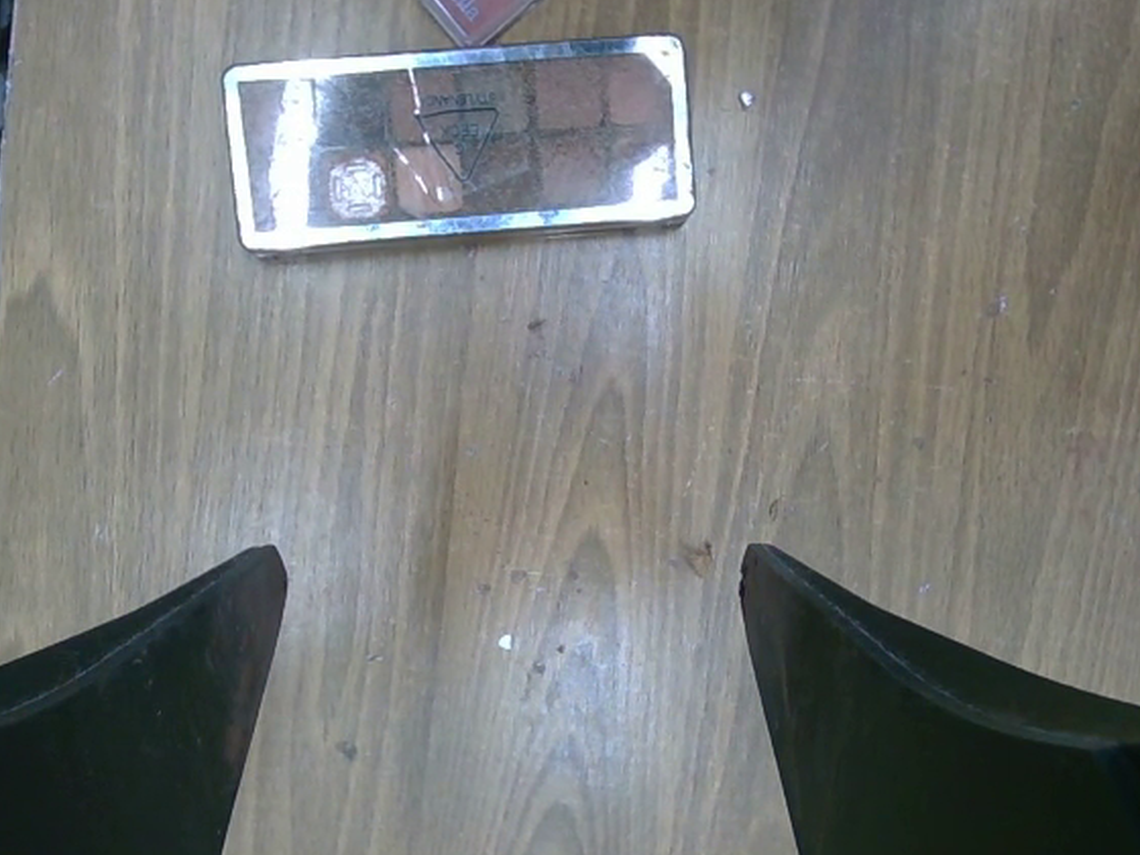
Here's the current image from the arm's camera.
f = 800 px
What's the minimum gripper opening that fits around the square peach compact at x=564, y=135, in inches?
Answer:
About 2.0 inches, judging by the image.
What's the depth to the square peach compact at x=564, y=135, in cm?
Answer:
22.7 centimeters.
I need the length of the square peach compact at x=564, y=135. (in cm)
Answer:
It's about 13.0 centimeters long.
